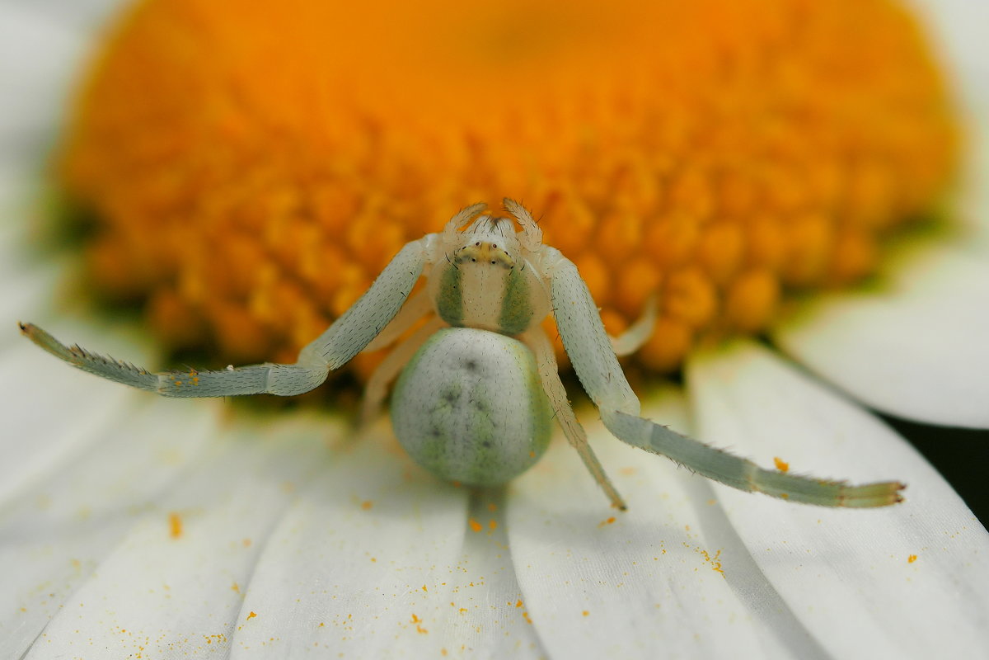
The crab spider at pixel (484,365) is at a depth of 3cm.
